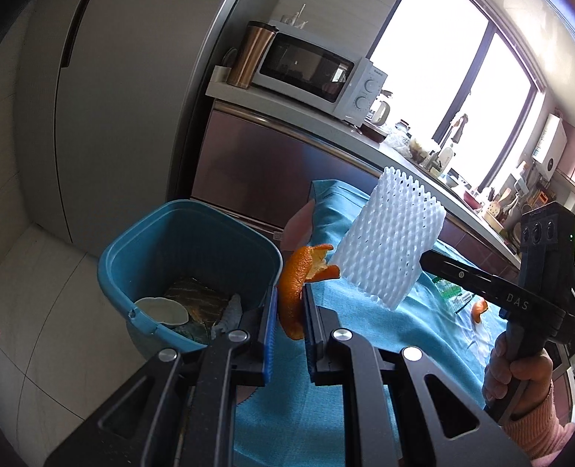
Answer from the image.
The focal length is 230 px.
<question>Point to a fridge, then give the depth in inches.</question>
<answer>x=110, y=104, 16 in</answer>
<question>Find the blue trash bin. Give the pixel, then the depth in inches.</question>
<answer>x=144, y=253, 11 in</answer>
